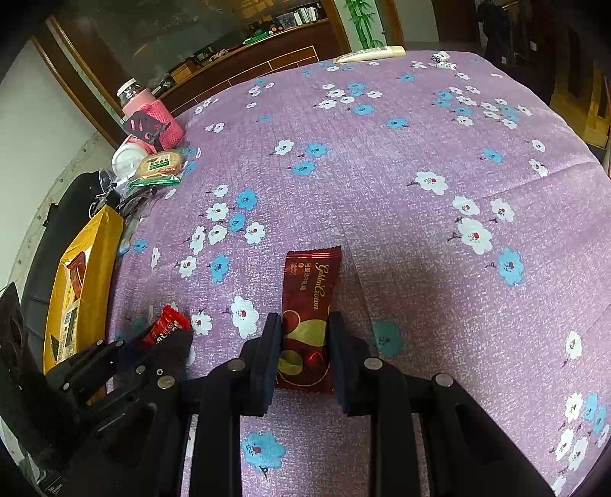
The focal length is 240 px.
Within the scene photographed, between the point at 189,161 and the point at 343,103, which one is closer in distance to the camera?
the point at 343,103

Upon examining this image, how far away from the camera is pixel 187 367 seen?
0.464 feet

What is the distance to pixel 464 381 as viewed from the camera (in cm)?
8.6

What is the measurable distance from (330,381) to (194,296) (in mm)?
123

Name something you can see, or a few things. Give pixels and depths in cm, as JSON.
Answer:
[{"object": "purple flowered tablecloth", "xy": [420, 249], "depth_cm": 12.9}]

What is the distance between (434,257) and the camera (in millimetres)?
124

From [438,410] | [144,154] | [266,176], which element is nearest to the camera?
[438,410]

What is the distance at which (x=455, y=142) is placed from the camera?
159mm

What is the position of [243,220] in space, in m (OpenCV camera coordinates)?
(-0.052, -0.032, 0.191)

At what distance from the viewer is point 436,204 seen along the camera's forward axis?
0.456 ft

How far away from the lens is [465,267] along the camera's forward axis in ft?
0.372

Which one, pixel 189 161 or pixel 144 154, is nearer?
pixel 189 161

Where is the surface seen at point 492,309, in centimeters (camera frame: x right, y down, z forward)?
(10.3, 2.9, 9.6)

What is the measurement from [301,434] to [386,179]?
0.179 meters

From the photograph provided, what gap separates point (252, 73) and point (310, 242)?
41.07 inches

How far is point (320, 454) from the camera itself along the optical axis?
9.1 cm

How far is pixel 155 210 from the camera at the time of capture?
0.864 feet

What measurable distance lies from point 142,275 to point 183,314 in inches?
3.68
